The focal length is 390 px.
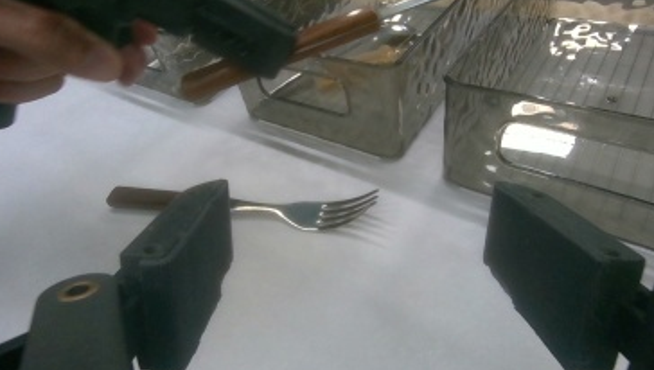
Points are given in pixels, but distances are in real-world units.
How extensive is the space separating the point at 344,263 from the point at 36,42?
0.175 m

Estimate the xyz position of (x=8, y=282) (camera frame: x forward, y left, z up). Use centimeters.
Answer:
(25.8, 21.3, -6.5)

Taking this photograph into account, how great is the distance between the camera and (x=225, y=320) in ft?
0.703

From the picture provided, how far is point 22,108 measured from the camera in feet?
1.427

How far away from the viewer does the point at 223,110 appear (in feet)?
1.201

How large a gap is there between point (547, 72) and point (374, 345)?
0.271 m

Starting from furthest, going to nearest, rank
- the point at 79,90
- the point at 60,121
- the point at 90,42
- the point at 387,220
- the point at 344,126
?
the point at 79,90 → the point at 60,121 → the point at 344,126 → the point at 387,220 → the point at 90,42

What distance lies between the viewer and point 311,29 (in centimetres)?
17.7

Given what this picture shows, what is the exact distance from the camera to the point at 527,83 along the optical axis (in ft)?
1.048

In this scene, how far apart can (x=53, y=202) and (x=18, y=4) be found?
218 mm

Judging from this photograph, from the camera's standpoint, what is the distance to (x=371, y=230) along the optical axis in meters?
0.242

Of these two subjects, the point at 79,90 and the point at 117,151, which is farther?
the point at 79,90

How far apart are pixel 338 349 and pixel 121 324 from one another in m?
0.154

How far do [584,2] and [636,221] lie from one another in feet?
0.881

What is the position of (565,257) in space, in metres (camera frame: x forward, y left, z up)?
(0.065, -0.039, -0.012)

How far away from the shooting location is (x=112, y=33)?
147 millimetres

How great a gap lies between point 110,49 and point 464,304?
0.199 metres

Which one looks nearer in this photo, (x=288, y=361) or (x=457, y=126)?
(x=288, y=361)

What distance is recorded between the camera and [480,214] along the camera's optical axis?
9.33 inches

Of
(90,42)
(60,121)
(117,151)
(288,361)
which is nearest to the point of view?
(90,42)

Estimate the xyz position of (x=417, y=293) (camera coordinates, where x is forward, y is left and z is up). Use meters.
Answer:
(0.208, -0.048, -0.057)

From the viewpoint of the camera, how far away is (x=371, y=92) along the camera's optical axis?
0.245 meters

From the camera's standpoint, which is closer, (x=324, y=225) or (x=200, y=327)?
(x=200, y=327)
